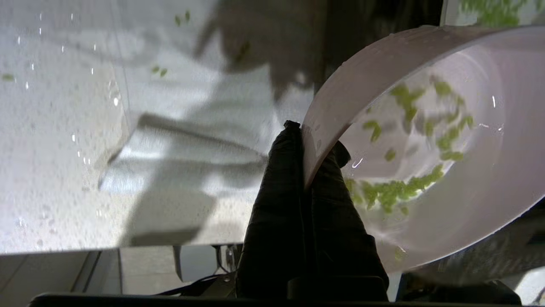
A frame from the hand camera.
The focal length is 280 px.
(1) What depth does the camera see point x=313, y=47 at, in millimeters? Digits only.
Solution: 298
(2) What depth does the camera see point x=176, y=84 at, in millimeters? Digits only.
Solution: 279
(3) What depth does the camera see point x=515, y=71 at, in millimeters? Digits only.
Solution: 122
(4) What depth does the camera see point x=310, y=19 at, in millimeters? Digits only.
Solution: 285
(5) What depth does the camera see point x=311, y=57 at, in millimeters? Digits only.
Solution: 302
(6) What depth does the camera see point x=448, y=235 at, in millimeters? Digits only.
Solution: 160
